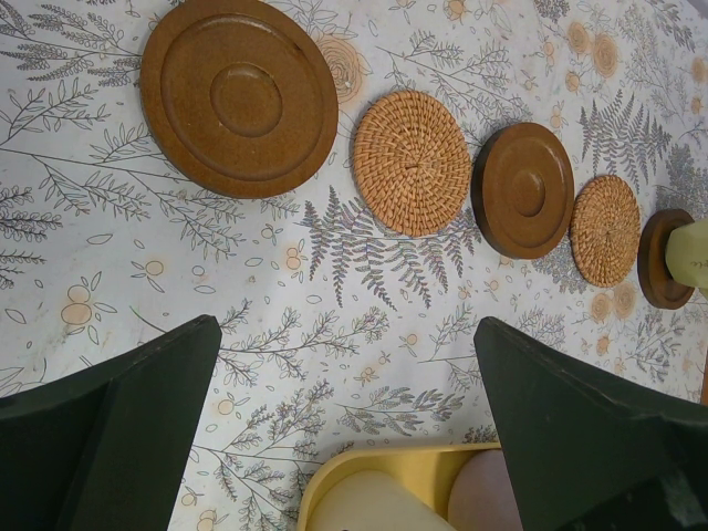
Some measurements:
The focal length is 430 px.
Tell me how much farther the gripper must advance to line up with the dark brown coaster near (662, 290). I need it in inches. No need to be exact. Counting only the direction the gripper points, the dark brown coaster near (662, 290) is ahead of the jaw tips by 8 in.
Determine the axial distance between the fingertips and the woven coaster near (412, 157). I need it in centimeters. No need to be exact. The axial distance from the jaws to the woven coaster near (412, 157) is 17 cm.
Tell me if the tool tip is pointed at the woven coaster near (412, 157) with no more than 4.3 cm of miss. Nope
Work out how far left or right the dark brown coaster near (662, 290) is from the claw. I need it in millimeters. The left-right offset of the dark brown coaster near (662, 290) with respect to the end effector is 328 mm to the right.
